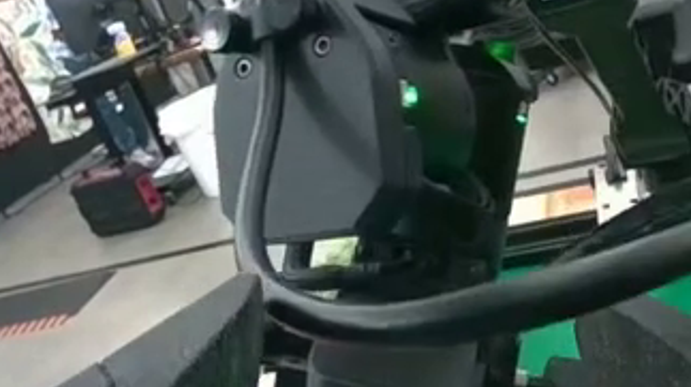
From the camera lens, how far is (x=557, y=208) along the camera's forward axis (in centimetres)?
83.0

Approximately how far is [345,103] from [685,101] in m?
0.579

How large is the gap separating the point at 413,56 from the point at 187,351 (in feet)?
0.452

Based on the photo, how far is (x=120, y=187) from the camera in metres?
4.128

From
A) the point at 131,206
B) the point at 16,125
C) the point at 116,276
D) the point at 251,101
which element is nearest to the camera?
the point at 251,101

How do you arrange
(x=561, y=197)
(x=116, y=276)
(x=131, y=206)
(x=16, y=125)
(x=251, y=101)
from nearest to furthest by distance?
(x=251, y=101) < (x=561, y=197) < (x=116, y=276) < (x=131, y=206) < (x=16, y=125)

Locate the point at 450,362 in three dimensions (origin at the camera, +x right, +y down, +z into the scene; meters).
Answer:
(0.031, 0.049, 0.203)

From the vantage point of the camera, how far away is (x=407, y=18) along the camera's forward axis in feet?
0.708

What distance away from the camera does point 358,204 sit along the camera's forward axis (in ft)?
0.577

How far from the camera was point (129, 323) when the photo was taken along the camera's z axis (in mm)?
3079

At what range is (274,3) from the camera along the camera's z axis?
187 mm

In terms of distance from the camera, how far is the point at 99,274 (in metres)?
3.775

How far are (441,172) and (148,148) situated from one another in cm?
451.9

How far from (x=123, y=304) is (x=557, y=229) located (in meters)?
2.877

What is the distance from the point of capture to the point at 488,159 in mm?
244

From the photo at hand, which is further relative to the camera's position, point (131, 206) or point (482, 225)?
point (131, 206)

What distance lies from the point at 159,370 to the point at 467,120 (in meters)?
0.154

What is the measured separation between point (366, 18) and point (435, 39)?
1.10 inches

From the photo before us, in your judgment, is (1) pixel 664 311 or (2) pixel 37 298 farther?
(2) pixel 37 298

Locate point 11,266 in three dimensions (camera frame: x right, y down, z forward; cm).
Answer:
(-212.8, 46.3, 445.1)

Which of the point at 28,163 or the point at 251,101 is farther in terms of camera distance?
the point at 28,163

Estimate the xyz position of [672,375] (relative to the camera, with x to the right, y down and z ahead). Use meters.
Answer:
(0.037, 0.021, 0.078)

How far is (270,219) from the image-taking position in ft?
0.618
